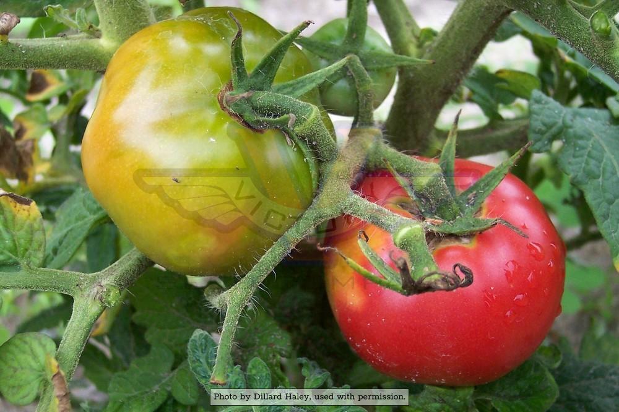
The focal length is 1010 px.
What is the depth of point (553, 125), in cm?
38.3
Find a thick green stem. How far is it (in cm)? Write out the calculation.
Pixel: (294, 235)
Edges: (210, 380), (372, 127)
Size in pixels = √((372 − 210)² + (380 − 127)²) = 300 px
Real size ≈ 9.6 cm
Depth = focal length × real size / size in pixels = 1010 × 9.6 / 300 = 32.3 cm
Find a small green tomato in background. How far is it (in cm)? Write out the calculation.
Pixel: (346, 85)
Edges: (342, 18), (356, 112)
Size in pixels = √((356 − 342)² + (112 − 18)²) = 95 px
Real size ≈ 3.5 cm
Depth = focal length × real size / size in pixels = 1010 × 3.5 / 95 = 37.2 cm
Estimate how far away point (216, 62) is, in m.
0.323
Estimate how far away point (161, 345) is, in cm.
37.8
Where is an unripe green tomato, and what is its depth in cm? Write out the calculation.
Pixel: (193, 146)
Edges: (171, 20), (215, 274)
Size in pixels = √((215 − 171)² + (274 − 20)²) = 258 px
Real size ≈ 8.1 cm
Depth = focal length × real size / size in pixels = 1010 × 8.1 / 258 = 31.7 cm
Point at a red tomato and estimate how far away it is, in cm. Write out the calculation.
Pixel: (462, 313)
Edges: (336, 317), (564, 263)
Size in pixels = √((564 − 336)² + (317 − 263)²) = 234 px
Real size ≈ 7.7 cm
Depth = focal length × real size / size in pixels = 1010 × 7.7 / 234 = 33.2 cm
